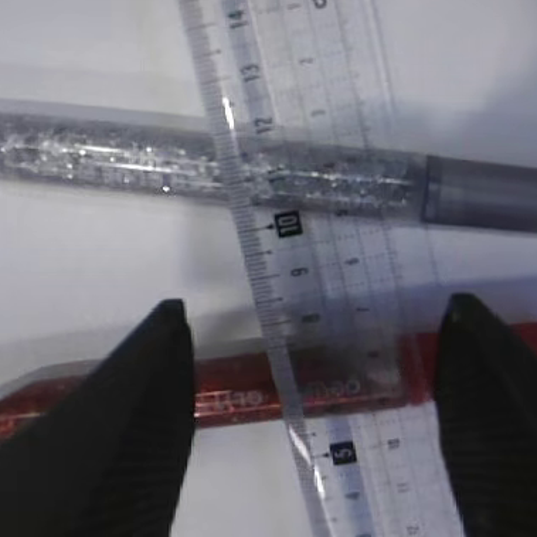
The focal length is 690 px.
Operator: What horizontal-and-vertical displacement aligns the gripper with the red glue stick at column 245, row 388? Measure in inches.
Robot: 0.5 inches left / 1.1 inches down
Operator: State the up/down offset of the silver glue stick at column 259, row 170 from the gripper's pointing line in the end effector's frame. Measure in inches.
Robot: 0.7 inches up
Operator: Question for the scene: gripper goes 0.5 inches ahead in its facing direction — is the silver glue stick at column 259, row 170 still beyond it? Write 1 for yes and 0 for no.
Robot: 1
